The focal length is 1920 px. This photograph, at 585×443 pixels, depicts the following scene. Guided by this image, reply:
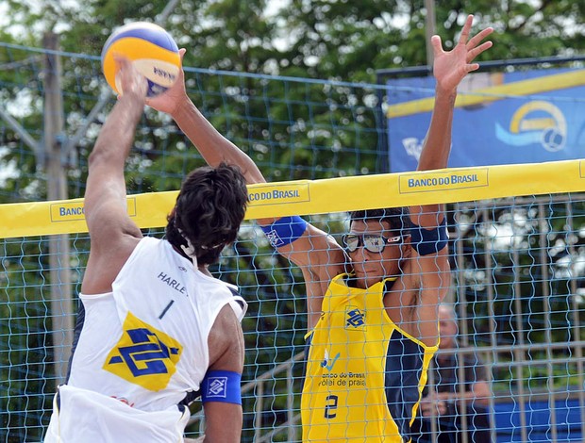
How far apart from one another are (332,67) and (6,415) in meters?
13.2

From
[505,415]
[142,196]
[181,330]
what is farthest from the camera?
[505,415]

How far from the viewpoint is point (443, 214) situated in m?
8.43

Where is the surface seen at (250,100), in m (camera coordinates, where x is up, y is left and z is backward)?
(1.79, 0.62, -28.39)

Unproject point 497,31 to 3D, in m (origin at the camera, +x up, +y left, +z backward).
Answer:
(2.79, -3.01, -28.19)

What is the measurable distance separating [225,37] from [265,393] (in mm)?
10059

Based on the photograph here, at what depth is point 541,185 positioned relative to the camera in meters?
8.52

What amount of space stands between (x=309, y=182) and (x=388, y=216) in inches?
16.1

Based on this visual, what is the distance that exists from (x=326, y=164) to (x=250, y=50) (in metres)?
4.97

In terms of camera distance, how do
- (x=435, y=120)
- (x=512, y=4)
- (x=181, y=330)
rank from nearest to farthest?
(x=181, y=330)
(x=435, y=120)
(x=512, y=4)

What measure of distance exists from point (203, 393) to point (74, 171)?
2206cm

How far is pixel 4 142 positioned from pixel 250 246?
763cm

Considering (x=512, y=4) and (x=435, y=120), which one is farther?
(x=512, y=4)

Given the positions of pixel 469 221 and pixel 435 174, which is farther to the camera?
pixel 469 221

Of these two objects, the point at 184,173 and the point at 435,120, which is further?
the point at 184,173

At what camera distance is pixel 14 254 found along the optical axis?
24.5 m

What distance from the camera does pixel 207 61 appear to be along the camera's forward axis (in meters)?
30.4

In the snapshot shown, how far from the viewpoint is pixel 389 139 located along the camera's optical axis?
19609mm

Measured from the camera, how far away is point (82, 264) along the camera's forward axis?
24.5 metres

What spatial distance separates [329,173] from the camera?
2584 cm

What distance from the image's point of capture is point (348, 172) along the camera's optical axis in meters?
25.7

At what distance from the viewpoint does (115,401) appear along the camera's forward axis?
5727mm

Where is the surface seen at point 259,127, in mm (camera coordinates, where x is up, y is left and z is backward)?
(1371, 475, -28062)
